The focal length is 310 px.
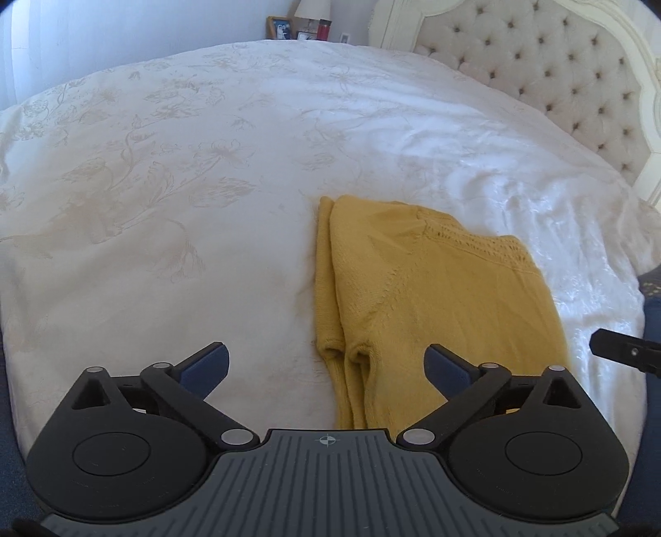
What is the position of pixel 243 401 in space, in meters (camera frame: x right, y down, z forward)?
(-0.049, 0.073, 0.164)

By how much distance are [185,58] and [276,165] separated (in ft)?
1.621

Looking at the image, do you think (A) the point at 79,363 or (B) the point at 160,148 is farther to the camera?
(B) the point at 160,148

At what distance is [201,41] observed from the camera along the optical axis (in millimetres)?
1091

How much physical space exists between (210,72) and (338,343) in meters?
0.578

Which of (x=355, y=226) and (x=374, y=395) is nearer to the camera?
(x=374, y=395)

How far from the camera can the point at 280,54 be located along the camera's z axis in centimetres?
62.3

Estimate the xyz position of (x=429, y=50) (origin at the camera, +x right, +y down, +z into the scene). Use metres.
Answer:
(0.504, -1.115, 1.163)

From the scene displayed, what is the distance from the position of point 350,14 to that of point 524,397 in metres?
1.945

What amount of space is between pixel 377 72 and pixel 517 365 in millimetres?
794

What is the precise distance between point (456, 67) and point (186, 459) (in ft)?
5.397

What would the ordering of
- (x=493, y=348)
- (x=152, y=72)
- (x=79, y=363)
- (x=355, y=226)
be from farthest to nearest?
(x=152, y=72)
(x=355, y=226)
(x=493, y=348)
(x=79, y=363)

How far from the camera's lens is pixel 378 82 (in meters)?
0.630

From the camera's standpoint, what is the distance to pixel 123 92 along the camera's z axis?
367 mm

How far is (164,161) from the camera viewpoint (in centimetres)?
28.1

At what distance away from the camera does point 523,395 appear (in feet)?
0.260

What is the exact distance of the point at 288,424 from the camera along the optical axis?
0.531 feet

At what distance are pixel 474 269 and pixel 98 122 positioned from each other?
0.519 metres

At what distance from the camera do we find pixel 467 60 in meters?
1.091

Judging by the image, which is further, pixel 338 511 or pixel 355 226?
pixel 355 226

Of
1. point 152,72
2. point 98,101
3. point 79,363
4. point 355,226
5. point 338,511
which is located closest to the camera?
point 338,511

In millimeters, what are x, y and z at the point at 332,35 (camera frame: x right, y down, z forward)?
(28, -1420, 1419)

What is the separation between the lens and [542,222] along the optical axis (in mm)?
402
